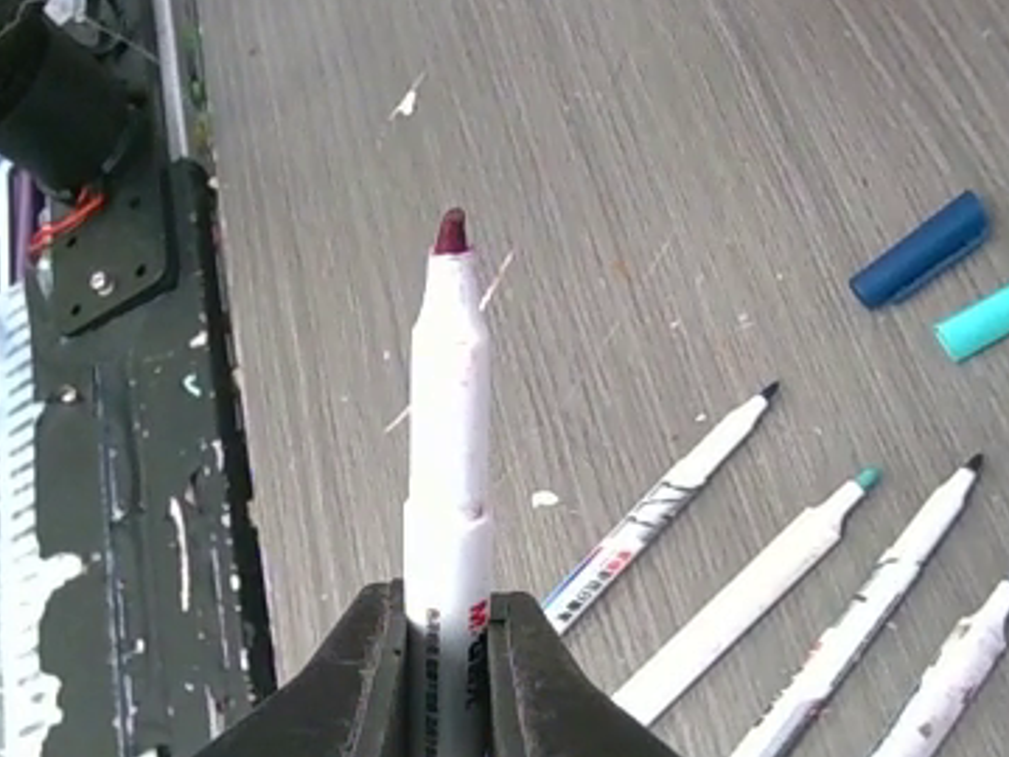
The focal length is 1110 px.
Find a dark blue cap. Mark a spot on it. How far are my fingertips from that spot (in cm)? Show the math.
Where the fingertips would meet: at (448, 613), depth ≈ 14.9 cm
Dark blue cap: at (957, 228), depth ≈ 31.2 cm
Ahead = object depth - fingertip depth = 31.2 - 14.9 = 16.3 cm
Right of the fingertips ≈ 14.3 cm
Down from the fingertips ≈ -9.0 cm
Straight-line distance = sqrt(ahead^2 + right^2 + down^2) = sqrt(16.3^2 + 14.3^2 + (-9.0)^2) = 23.5 cm
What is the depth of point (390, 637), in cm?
12.2
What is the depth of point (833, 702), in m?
0.30
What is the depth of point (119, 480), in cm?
46.6
